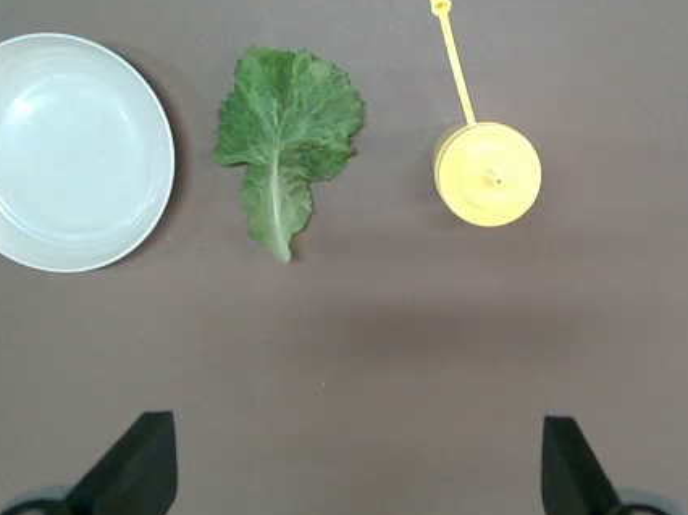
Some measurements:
Q1. By how much, and which way, is the green lettuce leaf off to the side of the gripper?
A1. left 7.9 centimeters

Q2. To aim straight at the green lettuce leaf, how far up or down in the gripper's frame should the gripper travel?
A2. up 9.7 centimeters

Q3. How far ahead along the tool axis is the green lettuce leaf from the TCP?
A3. 36.6 centimeters

